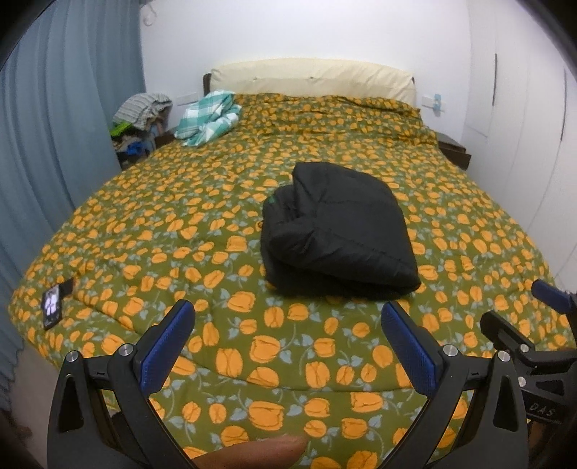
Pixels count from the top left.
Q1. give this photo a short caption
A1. dark folded garment on a patterned bed

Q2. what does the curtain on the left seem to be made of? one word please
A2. fabric

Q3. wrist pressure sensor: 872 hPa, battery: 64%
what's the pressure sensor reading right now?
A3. 872 hPa

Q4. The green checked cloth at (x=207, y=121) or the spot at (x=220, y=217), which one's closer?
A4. the spot at (x=220, y=217)

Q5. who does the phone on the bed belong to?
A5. the photo can't tell me who owns it.

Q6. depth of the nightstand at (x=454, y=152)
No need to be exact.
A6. 1172 mm

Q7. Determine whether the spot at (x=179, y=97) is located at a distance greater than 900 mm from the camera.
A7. yes

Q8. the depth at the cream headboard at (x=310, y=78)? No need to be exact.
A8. 1265 mm

